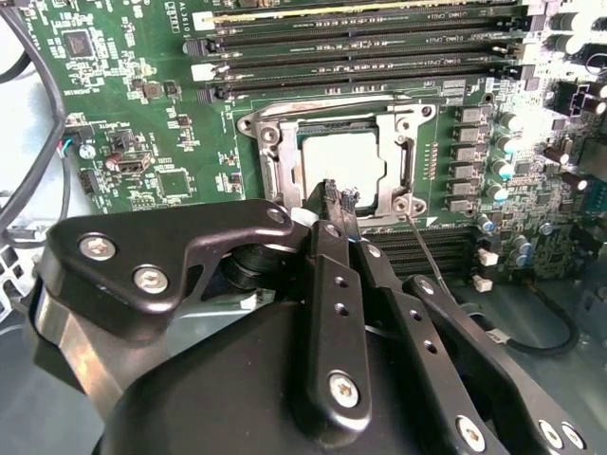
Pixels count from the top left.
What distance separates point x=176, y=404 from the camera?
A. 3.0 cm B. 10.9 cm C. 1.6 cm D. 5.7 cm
D

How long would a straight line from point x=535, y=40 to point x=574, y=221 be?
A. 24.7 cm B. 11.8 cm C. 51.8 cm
B

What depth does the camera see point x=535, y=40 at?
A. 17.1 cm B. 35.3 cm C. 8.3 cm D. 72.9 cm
A

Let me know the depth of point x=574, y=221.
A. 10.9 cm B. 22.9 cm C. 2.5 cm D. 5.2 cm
B

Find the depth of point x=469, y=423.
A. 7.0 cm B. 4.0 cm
A

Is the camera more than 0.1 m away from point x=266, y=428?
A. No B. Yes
A

